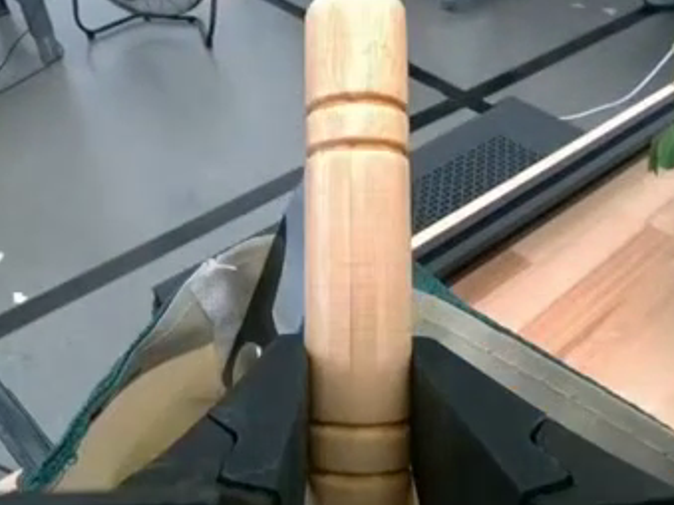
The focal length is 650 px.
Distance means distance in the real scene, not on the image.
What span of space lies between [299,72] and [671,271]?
2.107 meters

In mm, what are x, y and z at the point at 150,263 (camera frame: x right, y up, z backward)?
(-475, -28, -1606)

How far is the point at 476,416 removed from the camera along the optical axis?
75 millimetres

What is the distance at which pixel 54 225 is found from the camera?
1.709m

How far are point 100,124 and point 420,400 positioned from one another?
2.194 metres

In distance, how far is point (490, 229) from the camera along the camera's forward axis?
1.169 feet

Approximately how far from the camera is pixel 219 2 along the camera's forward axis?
9.189 ft

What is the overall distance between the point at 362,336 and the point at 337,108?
35mm

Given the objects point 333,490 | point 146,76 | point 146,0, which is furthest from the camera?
point 146,0

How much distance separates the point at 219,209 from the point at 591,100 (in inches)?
51.00

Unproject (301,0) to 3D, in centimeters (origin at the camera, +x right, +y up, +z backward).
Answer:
(-16.1, 109.9, -281.7)

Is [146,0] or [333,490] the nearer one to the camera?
[333,490]

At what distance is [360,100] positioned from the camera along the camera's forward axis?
0.320ft

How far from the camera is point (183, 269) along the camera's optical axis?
1.596 metres

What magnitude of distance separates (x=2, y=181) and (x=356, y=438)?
2.031 metres

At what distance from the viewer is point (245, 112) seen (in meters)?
2.143

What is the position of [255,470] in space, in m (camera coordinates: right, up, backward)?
(-0.008, -0.022, -0.063)

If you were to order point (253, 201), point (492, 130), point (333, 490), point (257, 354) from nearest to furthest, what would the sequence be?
point (333, 490), point (257, 354), point (492, 130), point (253, 201)

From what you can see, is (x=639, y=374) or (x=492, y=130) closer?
(x=639, y=374)

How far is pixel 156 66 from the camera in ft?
7.808

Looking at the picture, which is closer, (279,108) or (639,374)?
(639,374)

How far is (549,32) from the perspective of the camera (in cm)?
255.2

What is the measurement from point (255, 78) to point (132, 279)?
103.3 cm
